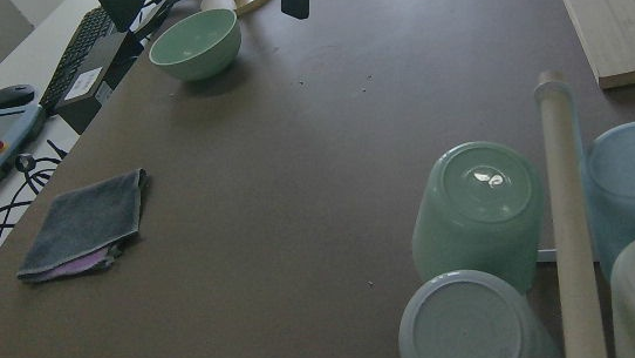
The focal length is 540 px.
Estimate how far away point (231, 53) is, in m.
0.758
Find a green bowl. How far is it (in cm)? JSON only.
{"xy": [176, 52], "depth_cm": 79.8}
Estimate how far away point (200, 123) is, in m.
0.699
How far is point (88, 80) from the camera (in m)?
0.985
